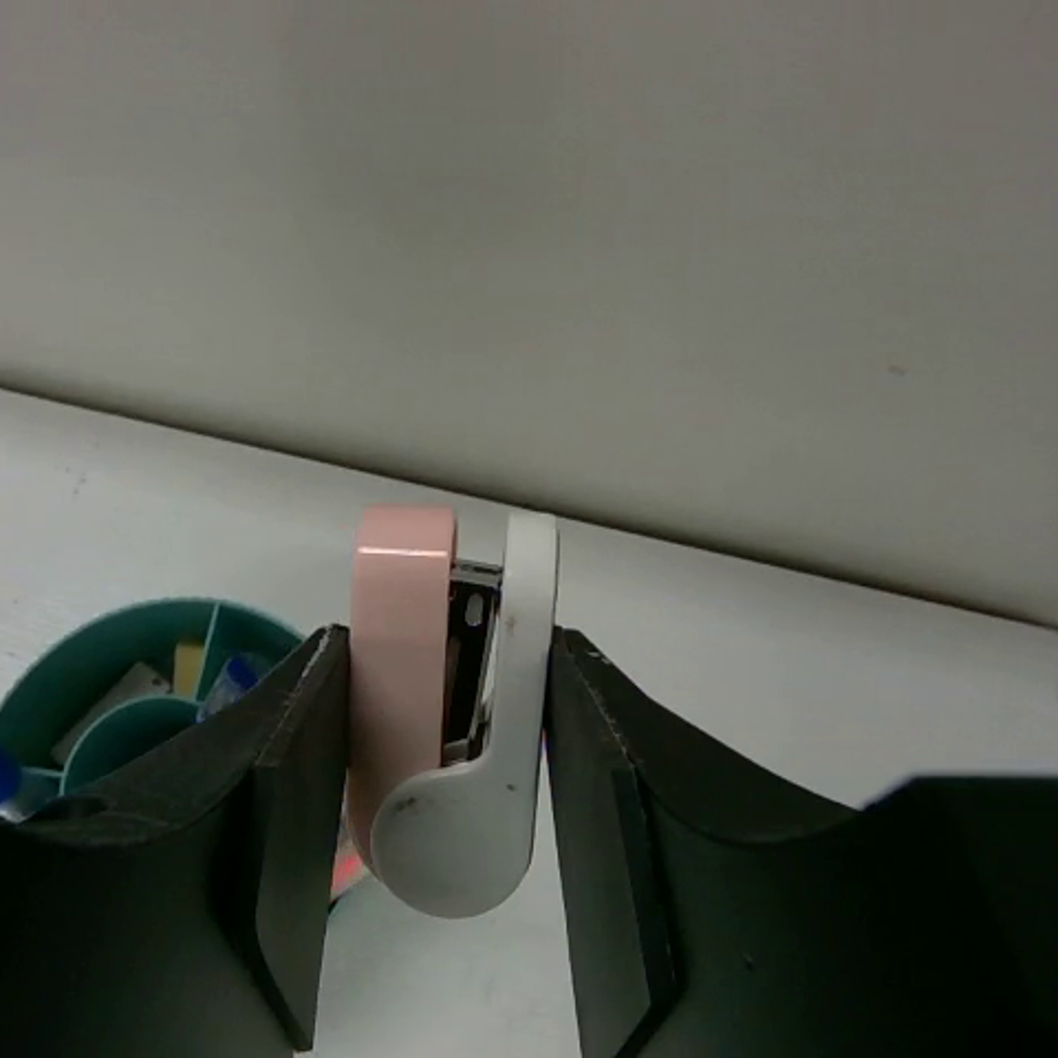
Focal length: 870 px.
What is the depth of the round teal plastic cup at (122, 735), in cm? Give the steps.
Actual size ≈ 4.6 cm
Opposite edges: (63, 769), (186, 699)
Size in the image = √((186 − 63)² + (769 − 699)²) = 142 px
Distance from the camera = focal length × actual size / size in the image = 870 × 4.6 / 142 = 28.2 cm
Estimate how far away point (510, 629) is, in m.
0.133
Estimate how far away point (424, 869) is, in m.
0.142
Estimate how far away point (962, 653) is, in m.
0.454
